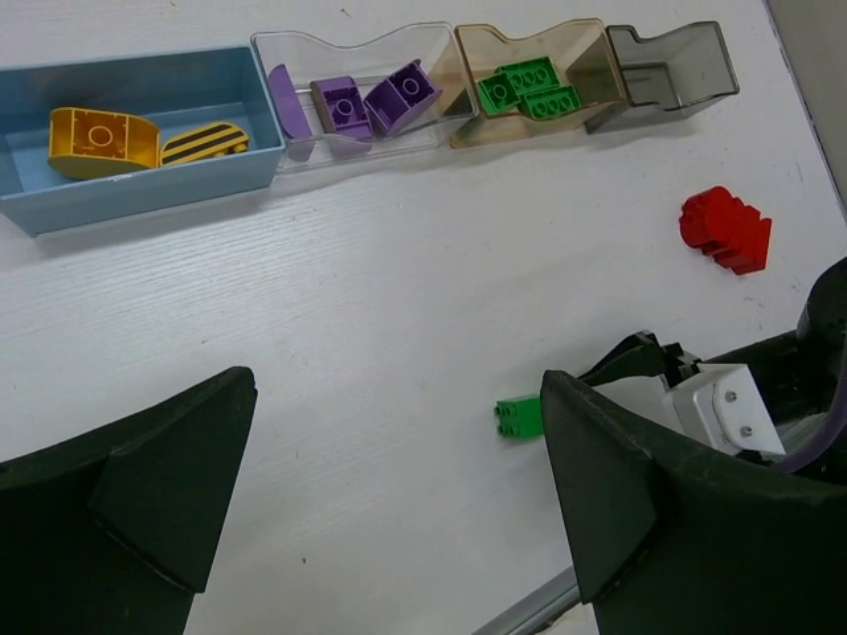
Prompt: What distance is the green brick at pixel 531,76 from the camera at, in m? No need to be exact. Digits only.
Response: 0.50

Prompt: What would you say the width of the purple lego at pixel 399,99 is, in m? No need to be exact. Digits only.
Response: 0.04

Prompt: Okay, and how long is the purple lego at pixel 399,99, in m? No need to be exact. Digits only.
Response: 0.06

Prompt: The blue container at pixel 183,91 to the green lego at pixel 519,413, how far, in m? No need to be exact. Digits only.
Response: 0.35

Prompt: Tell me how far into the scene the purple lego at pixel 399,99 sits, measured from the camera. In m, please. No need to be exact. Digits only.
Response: 0.41

